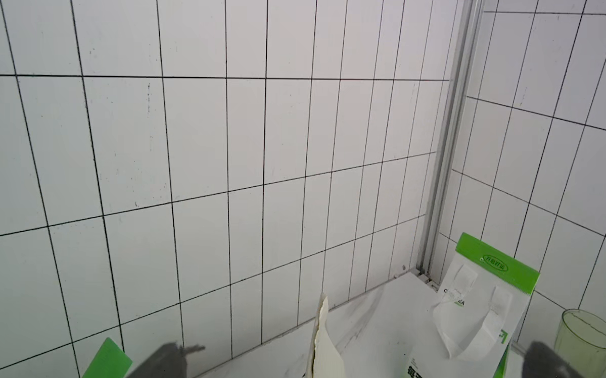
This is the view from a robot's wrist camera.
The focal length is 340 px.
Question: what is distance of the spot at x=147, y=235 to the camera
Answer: 50.1 centimetres

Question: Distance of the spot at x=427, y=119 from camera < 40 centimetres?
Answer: nope

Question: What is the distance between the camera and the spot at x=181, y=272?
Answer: 54.8 centimetres

